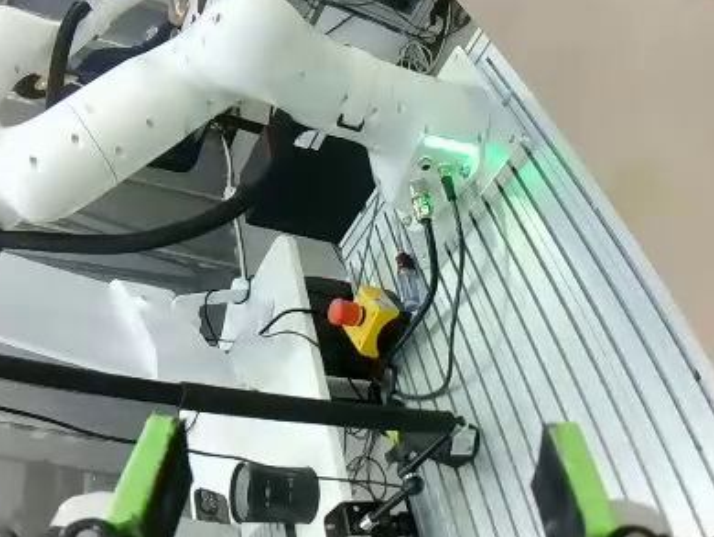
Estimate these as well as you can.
Input: Which one is more in the foreground, pixel x=698, y=76 or pixel x=557, y=523?
Output: pixel x=557, y=523
Input: Which one is more in the foreground, pixel x=665, y=369 or pixel x=570, y=470?
Output: pixel x=570, y=470
Input: How far away does pixel x=711, y=167 sit from the point where this was shot in mm? A rough figure will do.
Output: 384
Input: Guess how far pixel x=669, y=261 is from the lens. Give it in mm. A rough figure will do.
Output: 412
Input: How far is pixel x=674, y=138 from me, looking through this camera in mm? A rough figure will do.
Output: 408
Input: Say how far pixel x=711, y=167 is from pixel x=669, y=261. Give it in mm. A rough figure will do.
Output: 68
Input: how far between pixel x=665, y=369 and pixel x=557, y=523
Give it in mm. A rough figure will do.
Output: 363
